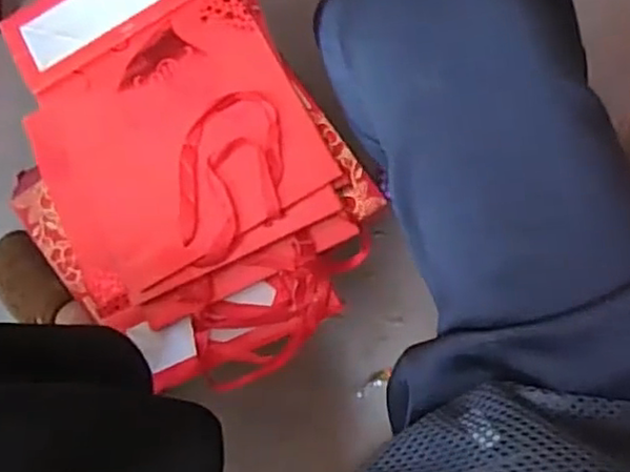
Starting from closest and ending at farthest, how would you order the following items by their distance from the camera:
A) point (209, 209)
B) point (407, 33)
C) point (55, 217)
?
1. point (407, 33)
2. point (209, 209)
3. point (55, 217)

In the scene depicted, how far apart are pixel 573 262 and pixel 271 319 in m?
0.32

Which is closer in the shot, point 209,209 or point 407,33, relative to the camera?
point 407,33

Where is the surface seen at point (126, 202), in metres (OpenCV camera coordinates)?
(-0.152, -0.028, 0.578)

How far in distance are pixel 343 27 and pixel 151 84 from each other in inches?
11.95

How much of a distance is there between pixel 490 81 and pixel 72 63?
1.399ft

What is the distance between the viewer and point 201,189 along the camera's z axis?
561mm

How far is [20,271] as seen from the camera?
77.3cm

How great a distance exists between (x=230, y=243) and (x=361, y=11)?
0.29 metres

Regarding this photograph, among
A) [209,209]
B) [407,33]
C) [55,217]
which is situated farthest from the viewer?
[55,217]

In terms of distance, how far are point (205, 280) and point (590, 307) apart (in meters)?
0.35

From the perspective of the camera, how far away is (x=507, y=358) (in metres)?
0.30

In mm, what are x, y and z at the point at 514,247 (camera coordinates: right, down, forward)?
(88, 5, 293)

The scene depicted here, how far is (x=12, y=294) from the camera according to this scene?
769mm

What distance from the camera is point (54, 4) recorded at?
608 mm

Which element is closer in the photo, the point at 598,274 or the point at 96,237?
the point at 598,274

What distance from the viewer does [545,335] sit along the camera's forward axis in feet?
0.94

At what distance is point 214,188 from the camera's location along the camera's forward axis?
560 mm

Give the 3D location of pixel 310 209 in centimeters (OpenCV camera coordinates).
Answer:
(-0.3, -2.1, 55.1)

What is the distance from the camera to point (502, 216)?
0.954ft

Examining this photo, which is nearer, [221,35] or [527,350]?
[527,350]

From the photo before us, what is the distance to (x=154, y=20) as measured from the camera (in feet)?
1.91

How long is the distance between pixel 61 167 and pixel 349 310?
33.4cm
